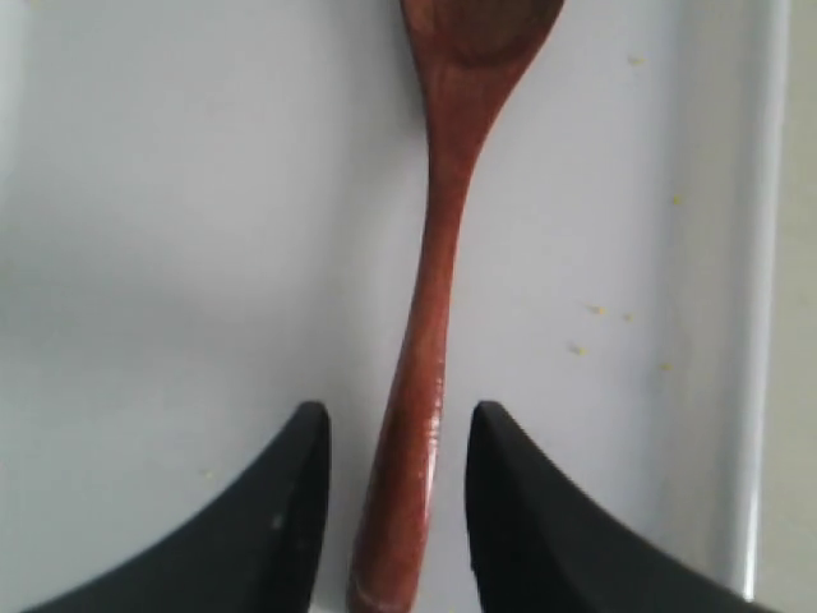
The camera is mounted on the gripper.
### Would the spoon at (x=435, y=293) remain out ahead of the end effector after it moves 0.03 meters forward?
No.

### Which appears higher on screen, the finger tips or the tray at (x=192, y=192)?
The tray at (x=192, y=192) is higher in the frame.

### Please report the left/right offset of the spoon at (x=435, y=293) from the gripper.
Close to 0.007 meters right.

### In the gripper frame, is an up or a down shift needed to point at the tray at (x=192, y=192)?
Go up.

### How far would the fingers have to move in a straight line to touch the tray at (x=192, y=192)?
roughly 0.074 meters

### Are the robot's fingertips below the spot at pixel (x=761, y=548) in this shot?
No.

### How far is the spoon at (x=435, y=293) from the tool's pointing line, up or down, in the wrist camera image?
Around 0.025 meters up, I think.

